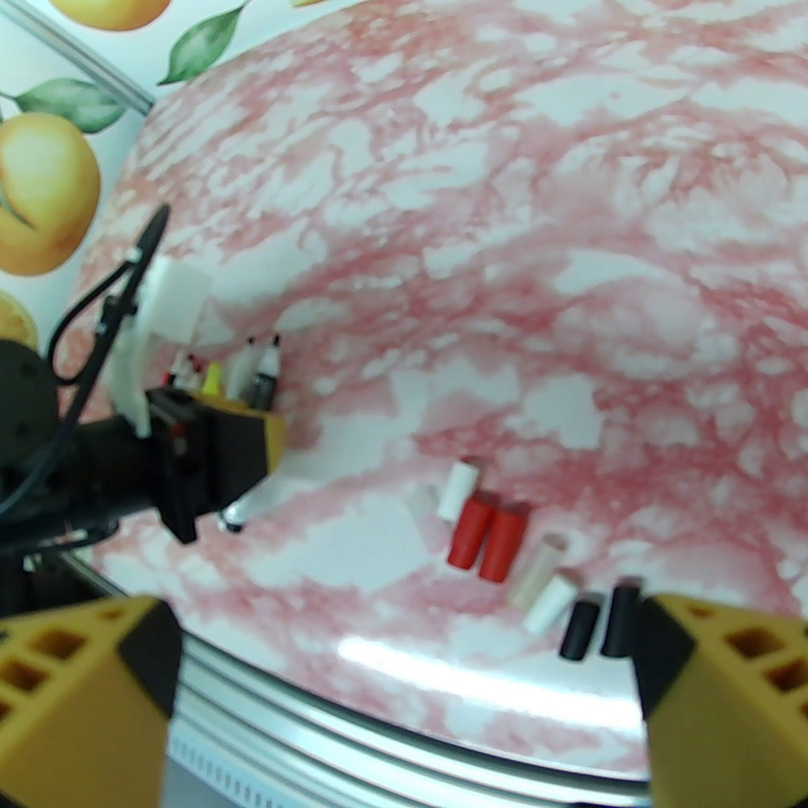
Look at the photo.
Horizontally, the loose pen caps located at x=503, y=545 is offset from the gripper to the right.
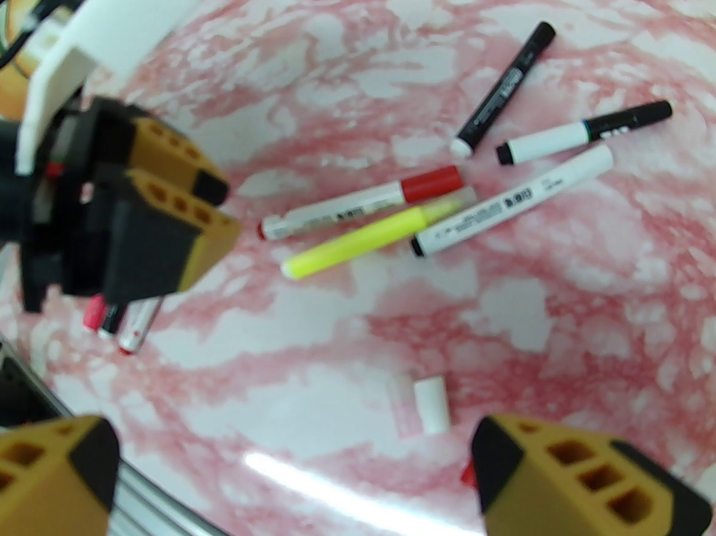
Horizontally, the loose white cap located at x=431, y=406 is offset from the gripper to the right.
